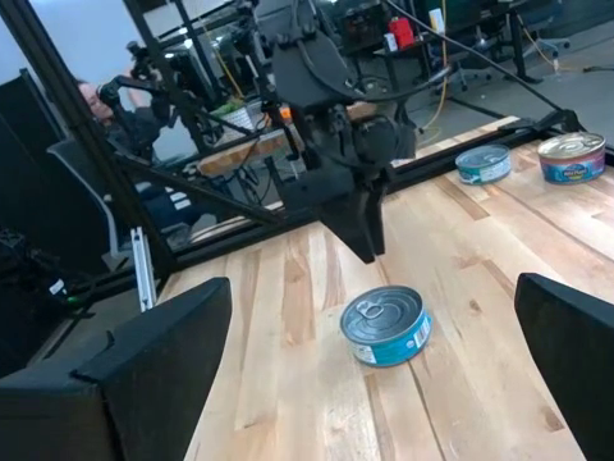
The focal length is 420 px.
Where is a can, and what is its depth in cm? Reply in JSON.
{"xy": [385, 319], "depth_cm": 40.7}
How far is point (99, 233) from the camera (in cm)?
394.6
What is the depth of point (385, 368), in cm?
39.4
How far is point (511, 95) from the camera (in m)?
3.866
